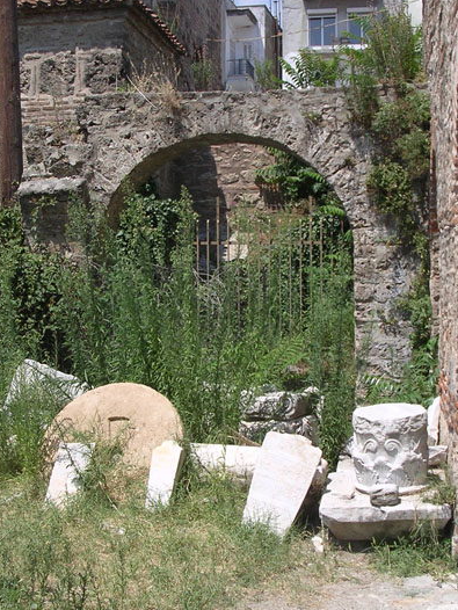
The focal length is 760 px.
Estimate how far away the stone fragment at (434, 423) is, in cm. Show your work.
Endpoints: (435, 397), (435, 445)
Physical span ≈ 37.4 cm
Span in the image = 445 - 397 = 48 px
Depth = focal length · physical span / span in the image = 760 · 37.4 / 48 = 592.2 cm
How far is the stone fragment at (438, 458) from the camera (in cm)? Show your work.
Endpoints: (437, 445), (437, 468)
Physical span ≈ 15.6 cm
Span in the image = 468 - 445 = 23 px
Depth = focal length · physical span / span in the image = 760 · 15.6 / 23 = 515.5 cm
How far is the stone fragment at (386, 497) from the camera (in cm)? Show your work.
Endpoints: (369, 495), (400, 495)
Physical span ≈ 18.6 cm
Span in the image = 400 - 369 = 31 px
Depth = focal length · physical span / span in the image = 760 · 18.6 / 31 = 456.0 cm
